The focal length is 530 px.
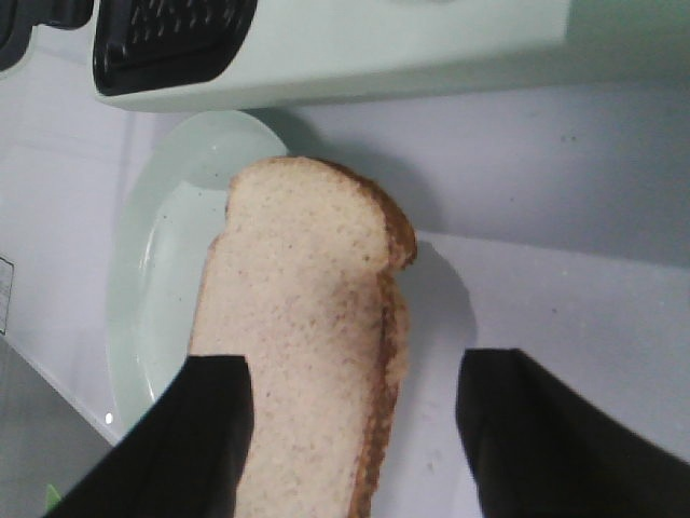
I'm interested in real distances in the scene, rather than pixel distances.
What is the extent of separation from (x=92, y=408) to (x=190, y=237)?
0.166 metres

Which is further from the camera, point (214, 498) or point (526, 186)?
point (526, 186)

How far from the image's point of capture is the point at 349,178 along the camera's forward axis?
18.1 centimetres

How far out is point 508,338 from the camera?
17.3cm

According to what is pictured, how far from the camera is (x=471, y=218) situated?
0.187 meters

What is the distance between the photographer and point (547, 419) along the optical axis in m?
0.085

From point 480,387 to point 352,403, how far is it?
78mm

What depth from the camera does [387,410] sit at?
162 mm

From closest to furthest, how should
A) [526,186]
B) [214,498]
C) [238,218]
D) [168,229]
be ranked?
[214,498]
[526,186]
[238,218]
[168,229]

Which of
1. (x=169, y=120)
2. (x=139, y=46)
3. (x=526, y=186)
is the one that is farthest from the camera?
(x=169, y=120)

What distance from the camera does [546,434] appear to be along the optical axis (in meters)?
0.083

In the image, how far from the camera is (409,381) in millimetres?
198

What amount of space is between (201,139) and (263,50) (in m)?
0.104

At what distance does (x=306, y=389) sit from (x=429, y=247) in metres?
0.068

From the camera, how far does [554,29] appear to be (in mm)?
112

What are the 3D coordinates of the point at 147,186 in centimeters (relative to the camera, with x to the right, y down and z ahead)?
(-11.2, -3.5, 30.7)

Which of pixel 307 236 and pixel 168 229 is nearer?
pixel 307 236

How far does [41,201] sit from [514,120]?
451 millimetres

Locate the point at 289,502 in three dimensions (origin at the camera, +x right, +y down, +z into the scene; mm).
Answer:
(-18, 85, 178)

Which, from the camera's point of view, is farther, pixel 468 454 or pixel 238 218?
pixel 238 218

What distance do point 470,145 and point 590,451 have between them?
13.5 cm

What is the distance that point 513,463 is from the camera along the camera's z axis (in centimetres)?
7.9

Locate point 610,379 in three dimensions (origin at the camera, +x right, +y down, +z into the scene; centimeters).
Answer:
(7.6, 3.7, 15.1)
